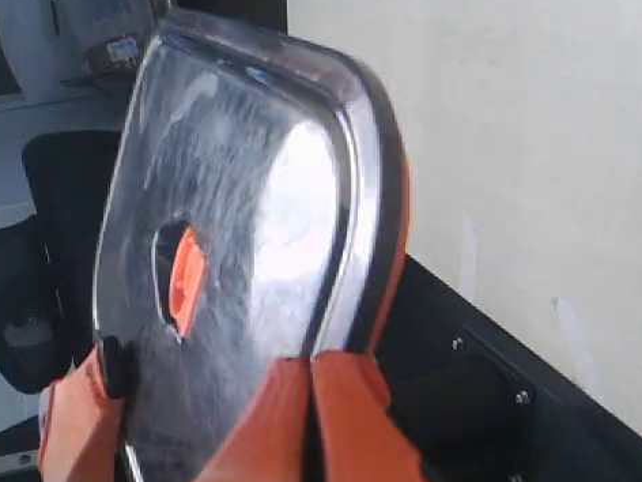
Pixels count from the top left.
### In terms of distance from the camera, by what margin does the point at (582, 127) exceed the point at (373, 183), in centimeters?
26.1 cm

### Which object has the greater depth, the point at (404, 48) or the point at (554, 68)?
the point at (404, 48)

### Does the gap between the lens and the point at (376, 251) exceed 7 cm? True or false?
true

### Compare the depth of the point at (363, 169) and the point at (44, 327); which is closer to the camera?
the point at (363, 169)

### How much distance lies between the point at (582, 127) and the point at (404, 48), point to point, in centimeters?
20.7 cm

